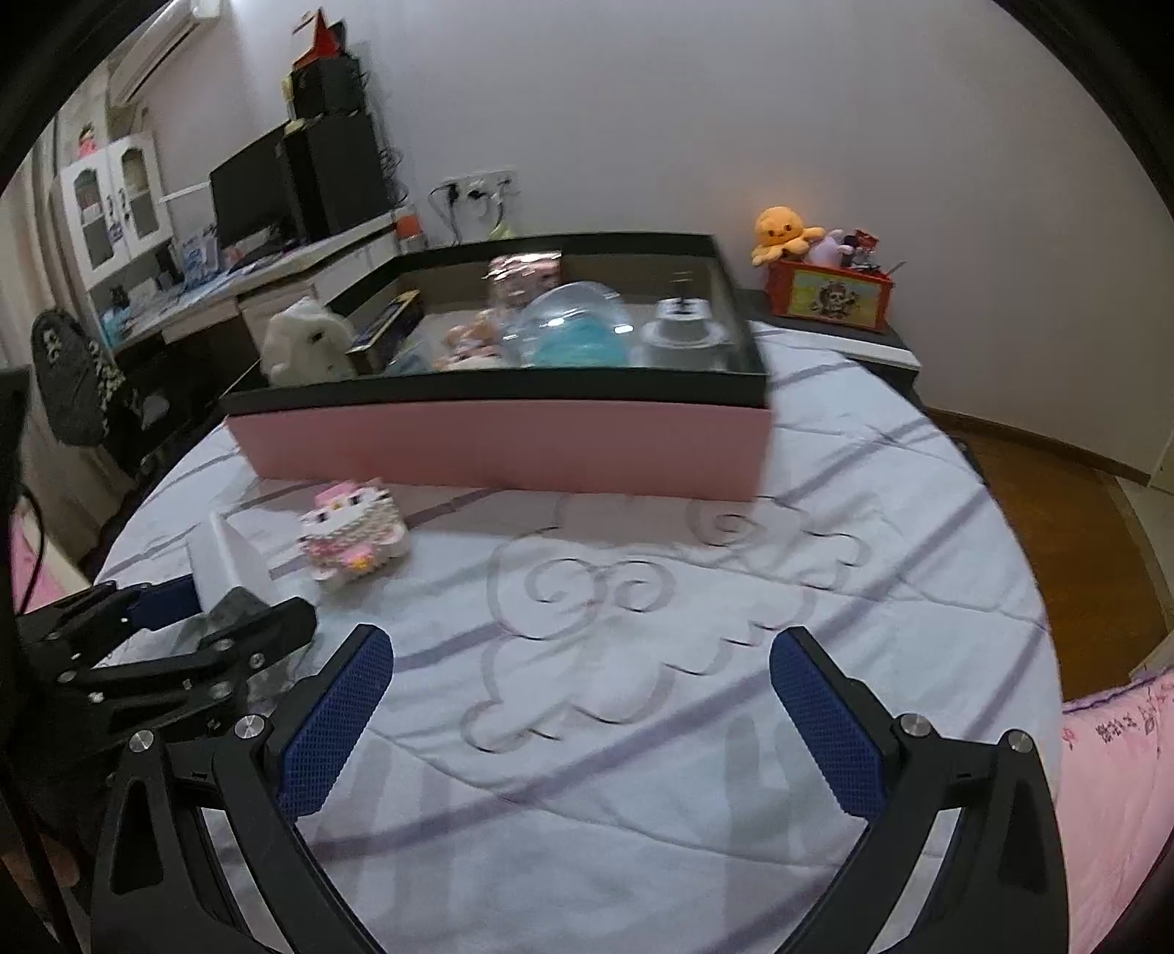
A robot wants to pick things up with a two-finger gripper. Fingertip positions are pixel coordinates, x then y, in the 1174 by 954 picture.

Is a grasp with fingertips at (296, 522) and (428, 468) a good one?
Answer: No

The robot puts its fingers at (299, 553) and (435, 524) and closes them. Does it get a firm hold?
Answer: Yes

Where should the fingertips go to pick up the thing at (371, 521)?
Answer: [[281, 561], [456, 517]]

